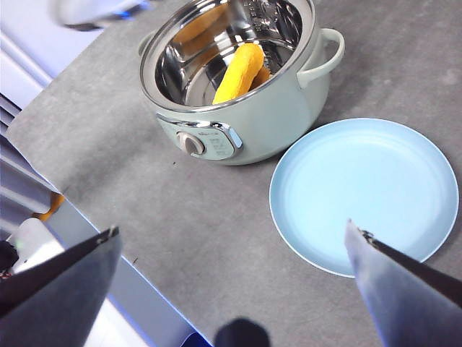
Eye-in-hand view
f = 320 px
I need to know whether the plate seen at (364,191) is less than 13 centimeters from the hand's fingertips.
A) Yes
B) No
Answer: B) No
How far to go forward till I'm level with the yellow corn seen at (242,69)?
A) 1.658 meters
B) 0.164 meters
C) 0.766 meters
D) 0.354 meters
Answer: D) 0.354 meters
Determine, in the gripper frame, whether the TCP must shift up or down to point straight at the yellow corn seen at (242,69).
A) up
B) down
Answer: A) up
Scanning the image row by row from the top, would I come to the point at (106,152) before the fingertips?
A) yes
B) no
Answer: A) yes
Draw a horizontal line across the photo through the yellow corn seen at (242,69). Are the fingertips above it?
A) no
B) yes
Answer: A) no
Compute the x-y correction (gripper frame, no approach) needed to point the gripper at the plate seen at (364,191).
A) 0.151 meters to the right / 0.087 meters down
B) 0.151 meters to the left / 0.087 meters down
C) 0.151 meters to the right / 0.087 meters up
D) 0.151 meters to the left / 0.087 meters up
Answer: A) 0.151 meters to the right / 0.087 meters down
